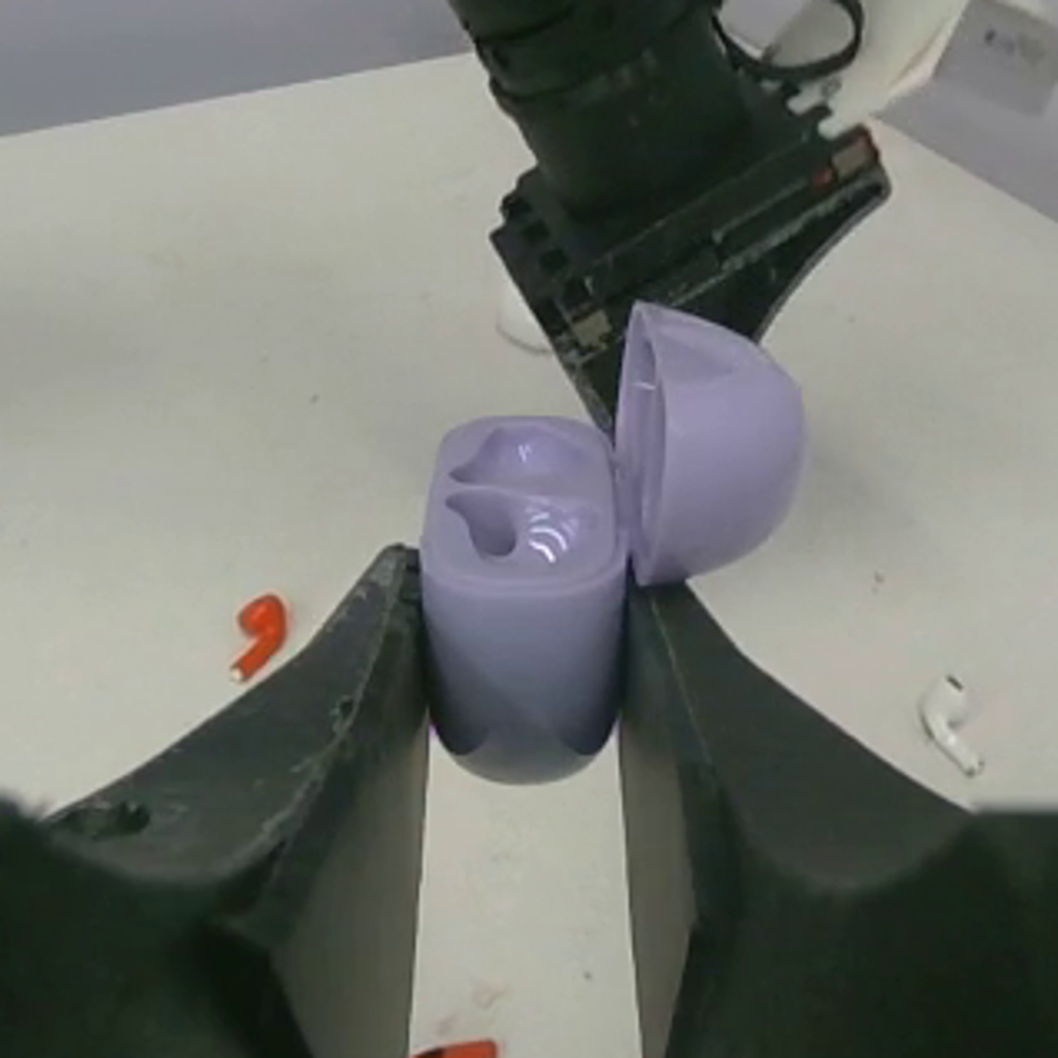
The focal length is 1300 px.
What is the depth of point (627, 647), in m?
0.124
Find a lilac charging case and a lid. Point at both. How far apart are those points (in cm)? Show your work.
Lilac charging case: pixel (540, 514), depth ≈ 12.8 cm
Lid: pixel (710, 414), depth ≈ 12.1 cm
Difference across the image ≈ 1.9 cm
Depth difference = 12.8 - 12.1 = 0.7 cm
Straight-line distance = √(difference across the image² + depth difference²) = √(1.9² + 0.7²) = 2.0 cm
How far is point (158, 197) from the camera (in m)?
0.657
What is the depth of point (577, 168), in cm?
33.0
